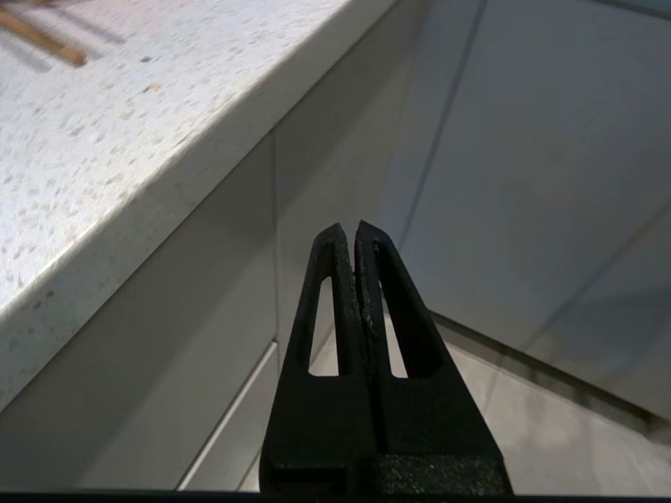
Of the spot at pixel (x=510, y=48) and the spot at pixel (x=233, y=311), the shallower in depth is the spot at pixel (x=233, y=311).
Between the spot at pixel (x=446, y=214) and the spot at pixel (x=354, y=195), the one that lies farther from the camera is the spot at pixel (x=446, y=214).
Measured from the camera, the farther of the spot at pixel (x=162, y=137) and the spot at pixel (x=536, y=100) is the spot at pixel (x=536, y=100).
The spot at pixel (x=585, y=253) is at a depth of 73.9 cm.
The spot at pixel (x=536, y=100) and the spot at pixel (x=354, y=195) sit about 25.9 cm from each other.
